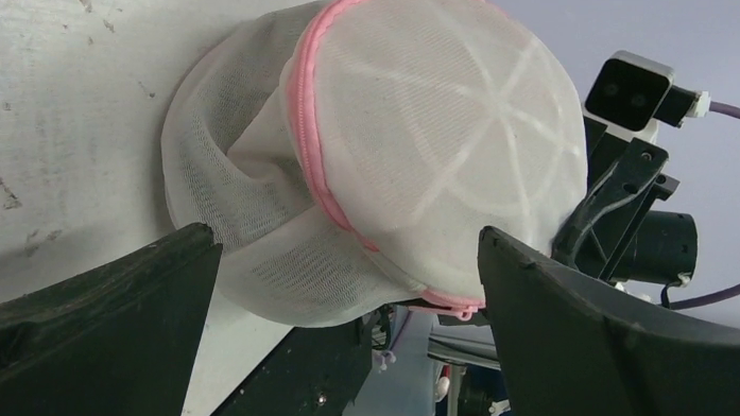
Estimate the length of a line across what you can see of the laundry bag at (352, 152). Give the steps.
Physical size ~ 19.2 cm
Edges: (163, 163), (584, 140)
Size in pixels = sqrt((584 - 163)**2 + (163 - 140)**2) = 422 px
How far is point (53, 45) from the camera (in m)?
0.15
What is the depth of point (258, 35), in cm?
20.5
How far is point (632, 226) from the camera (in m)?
0.28
